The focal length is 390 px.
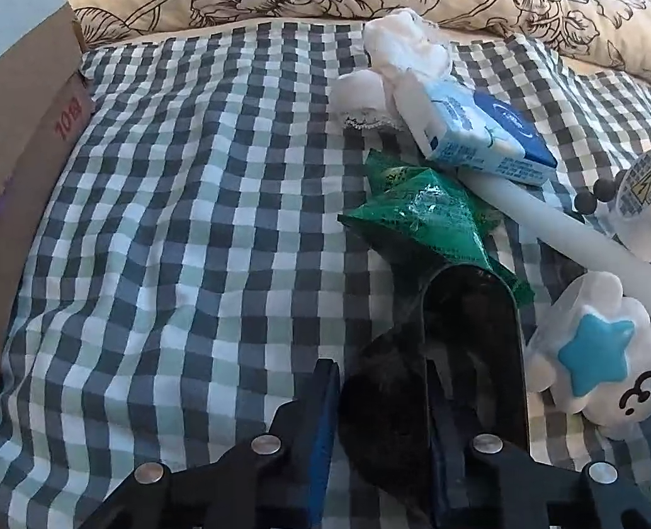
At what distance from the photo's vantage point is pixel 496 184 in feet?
0.502

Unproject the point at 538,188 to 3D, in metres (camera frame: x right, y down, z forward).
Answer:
(0.104, -0.038, 0.168)

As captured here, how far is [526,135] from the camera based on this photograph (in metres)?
0.157

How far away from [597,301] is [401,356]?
7.0cm

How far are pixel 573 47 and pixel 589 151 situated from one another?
0.159 meters

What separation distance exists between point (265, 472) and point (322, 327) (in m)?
0.067

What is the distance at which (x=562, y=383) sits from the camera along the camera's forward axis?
10.5 centimetres

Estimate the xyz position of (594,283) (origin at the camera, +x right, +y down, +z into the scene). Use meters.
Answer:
(0.089, 0.006, 0.106)

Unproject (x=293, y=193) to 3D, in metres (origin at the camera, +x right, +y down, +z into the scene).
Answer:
(-0.014, -0.030, 0.164)

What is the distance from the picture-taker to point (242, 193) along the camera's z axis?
163 mm

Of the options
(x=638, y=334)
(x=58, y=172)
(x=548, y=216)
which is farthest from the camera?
(x=58, y=172)

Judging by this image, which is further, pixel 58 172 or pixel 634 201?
pixel 58 172

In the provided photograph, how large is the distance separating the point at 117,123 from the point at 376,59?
0.482 ft

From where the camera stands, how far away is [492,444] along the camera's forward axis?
0.070m

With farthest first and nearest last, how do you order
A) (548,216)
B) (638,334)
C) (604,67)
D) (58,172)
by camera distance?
(604,67) → (58,172) → (548,216) → (638,334)

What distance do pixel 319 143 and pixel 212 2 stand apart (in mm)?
179

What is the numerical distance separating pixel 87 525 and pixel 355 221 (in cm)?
11.1

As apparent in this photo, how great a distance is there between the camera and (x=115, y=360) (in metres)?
0.119

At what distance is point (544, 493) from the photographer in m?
0.055

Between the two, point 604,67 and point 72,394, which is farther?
point 604,67

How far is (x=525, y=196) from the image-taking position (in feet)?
0.479

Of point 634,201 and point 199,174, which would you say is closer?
point 634,201

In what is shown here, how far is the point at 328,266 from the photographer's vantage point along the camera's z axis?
146 millimetres
